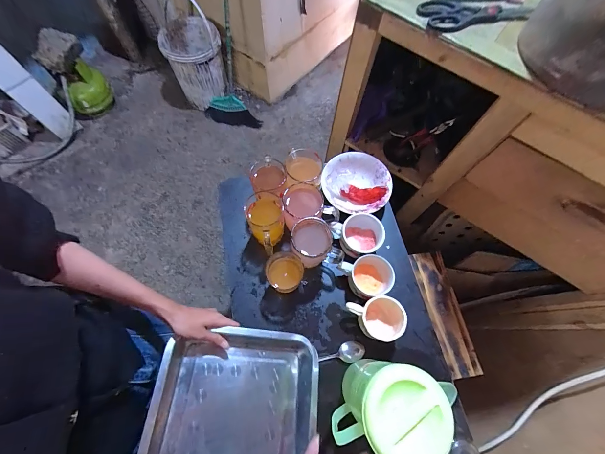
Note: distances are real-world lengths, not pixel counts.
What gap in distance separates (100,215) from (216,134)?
70.2 centimetres

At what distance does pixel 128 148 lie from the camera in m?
1.429

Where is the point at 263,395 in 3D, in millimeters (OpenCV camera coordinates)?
(-69, 298, 484)

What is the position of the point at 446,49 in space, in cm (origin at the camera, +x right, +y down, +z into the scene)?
(23.7, -29.2, 45.0)

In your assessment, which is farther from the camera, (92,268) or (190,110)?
(190,110)

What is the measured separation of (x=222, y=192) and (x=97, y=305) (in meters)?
0.333

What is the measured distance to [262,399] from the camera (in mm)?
481

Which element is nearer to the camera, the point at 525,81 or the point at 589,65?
the point at 589,65

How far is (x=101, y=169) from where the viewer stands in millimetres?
1400

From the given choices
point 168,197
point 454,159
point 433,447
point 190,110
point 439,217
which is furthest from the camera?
point 190,110

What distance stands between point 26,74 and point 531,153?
71.43 inches

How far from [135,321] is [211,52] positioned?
4.309ft

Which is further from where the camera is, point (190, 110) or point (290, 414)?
point (190, 110)

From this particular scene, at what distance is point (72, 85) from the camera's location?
4.331ft

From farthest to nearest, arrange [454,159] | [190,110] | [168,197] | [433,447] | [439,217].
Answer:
1. [190,110]
2. [168,197]
3. [439,217]
4. [454,159]
5. [433,447]

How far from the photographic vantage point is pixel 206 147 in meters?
1.508

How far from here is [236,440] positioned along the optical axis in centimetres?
44.5

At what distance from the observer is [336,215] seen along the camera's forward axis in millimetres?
565

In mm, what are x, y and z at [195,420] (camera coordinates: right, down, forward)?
(-172, 311, 440)

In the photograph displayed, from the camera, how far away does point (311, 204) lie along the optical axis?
589 millimetres

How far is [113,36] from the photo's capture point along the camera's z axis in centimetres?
154.9

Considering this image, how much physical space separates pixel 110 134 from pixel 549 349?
1953 millimetres
